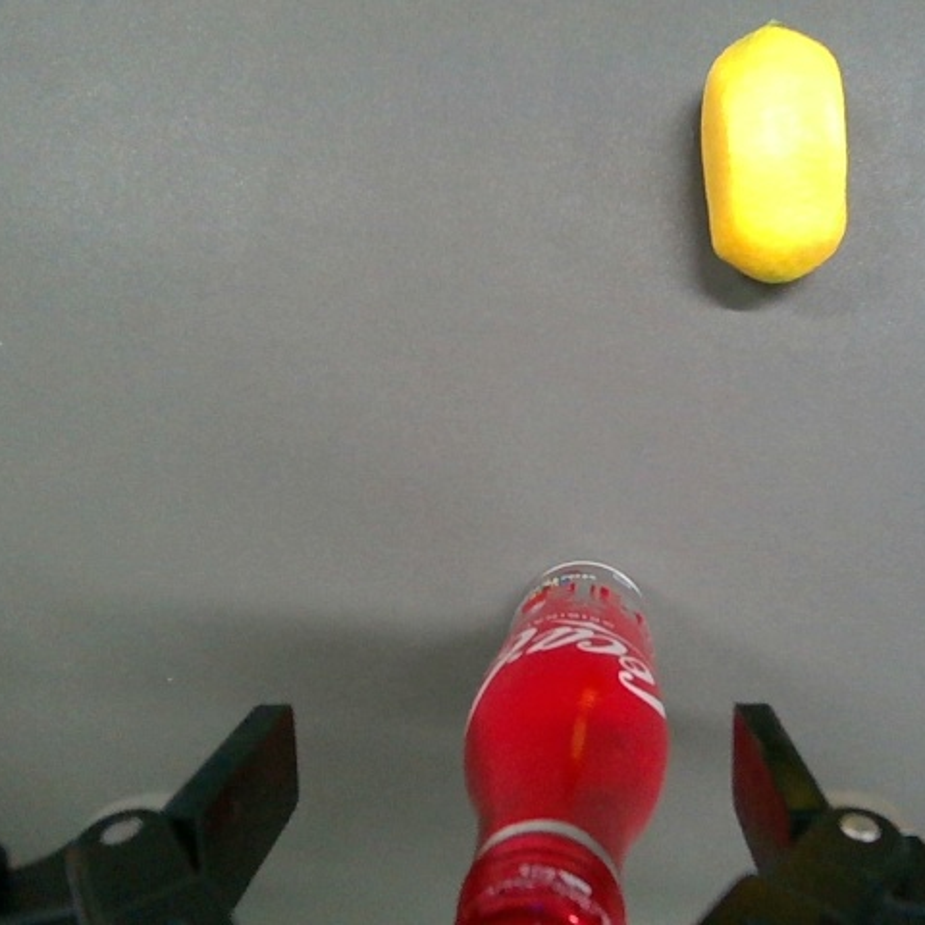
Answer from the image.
Prompt: Compared with the coke bottle, is the yellow lemon further right or left in the photo?
Response: Right

Prompt: Does moving the coke bottle to where the yellow lemon is mean moving it farther from the camera or closer to the camera?
Response: Farther

Prompt: As seen in this image, should the gripper go up or down to move away from the yellow lemon?
Response: Down

Prompt: Compared to the coke bottle, is the yellow lemon down or up on screen?
Response: Up

